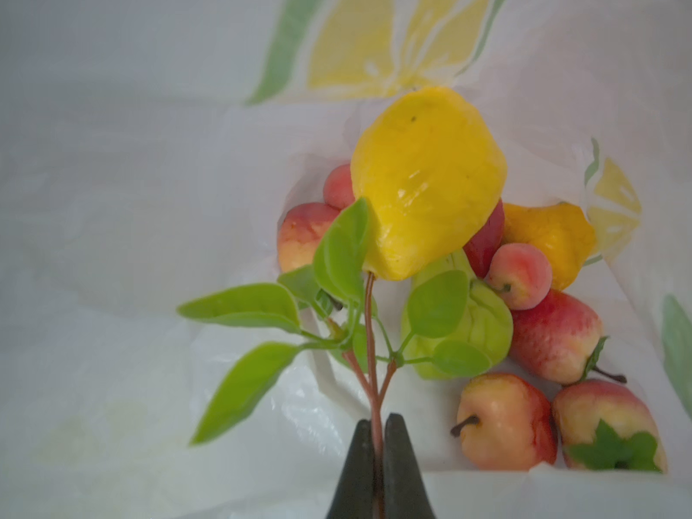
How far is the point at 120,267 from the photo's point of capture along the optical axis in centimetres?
19.1

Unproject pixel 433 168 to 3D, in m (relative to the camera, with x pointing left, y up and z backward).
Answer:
(-0.030, 0.029, -0.100)

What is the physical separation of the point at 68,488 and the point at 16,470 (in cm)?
2.5

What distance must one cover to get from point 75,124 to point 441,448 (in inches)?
14.31

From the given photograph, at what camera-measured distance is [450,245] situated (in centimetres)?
11.1

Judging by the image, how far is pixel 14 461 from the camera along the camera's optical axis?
14.4cm

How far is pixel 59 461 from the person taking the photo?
0.149m

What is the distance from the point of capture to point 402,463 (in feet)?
0.231

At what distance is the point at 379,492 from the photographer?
0.226ft

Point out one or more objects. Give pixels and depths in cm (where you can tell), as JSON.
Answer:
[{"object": "bag", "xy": [61, 225], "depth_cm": 19.8}, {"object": "sprig", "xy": [370, 360]}, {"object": "lemon", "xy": [426, 180], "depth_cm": 10.0}]

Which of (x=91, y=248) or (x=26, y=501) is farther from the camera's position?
(x=91, y=248)

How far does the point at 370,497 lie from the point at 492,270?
172mm

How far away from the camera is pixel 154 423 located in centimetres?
16.4

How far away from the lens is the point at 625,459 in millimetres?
152

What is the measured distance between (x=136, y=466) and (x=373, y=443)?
0.153m

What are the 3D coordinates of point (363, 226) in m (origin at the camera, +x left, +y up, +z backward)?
(-0.007, 0.011, -0.108)

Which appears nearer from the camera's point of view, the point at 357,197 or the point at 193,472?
the point at 357,197

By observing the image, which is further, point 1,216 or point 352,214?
point 1,216
